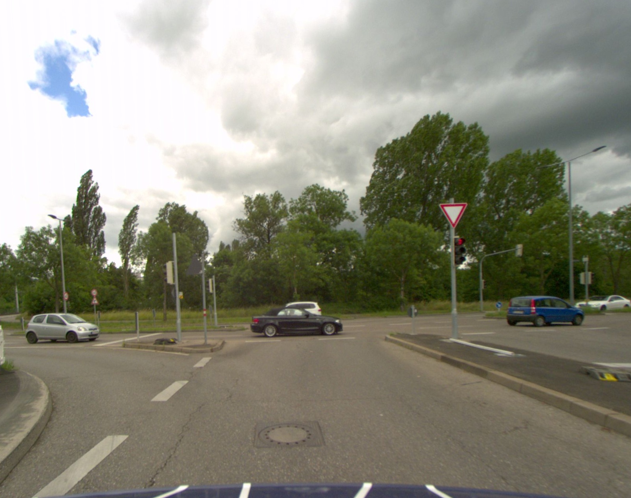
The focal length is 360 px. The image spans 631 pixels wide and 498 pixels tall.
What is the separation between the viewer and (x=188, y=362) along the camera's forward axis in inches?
380

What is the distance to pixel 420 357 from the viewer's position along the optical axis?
31.9 feet

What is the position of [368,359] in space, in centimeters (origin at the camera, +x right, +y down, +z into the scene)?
(132, 285, 932)

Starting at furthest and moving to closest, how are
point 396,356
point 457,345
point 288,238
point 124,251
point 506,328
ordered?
point 124,251 > point 288,238 > point 506,328 > point 457,345 > point 396,356

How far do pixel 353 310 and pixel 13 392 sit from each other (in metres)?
37.6

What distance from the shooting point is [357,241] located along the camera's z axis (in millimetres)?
43989

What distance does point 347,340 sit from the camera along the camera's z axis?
1371 centimetres

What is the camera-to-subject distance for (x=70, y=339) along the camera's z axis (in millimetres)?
14899

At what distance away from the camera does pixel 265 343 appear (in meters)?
13.0

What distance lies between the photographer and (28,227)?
29.5 m

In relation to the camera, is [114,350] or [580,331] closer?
[114,350]

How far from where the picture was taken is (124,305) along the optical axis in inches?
1857

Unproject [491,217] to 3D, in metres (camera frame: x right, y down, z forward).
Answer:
(26.91, -4.37, 64.24)

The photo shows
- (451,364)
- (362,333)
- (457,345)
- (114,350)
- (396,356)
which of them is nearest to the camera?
(451,364)

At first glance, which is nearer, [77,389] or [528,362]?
[77,389]

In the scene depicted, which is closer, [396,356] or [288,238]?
[396,356]

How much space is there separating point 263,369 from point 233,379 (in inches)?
33.1

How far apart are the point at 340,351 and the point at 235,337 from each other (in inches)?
321

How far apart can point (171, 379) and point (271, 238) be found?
41.6 m

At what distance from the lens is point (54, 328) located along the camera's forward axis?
14953 millimetres

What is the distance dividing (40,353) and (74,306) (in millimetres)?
38314

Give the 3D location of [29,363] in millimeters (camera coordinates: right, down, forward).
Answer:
(-9182, 3579, 9650)

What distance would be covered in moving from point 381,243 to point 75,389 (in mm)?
31926
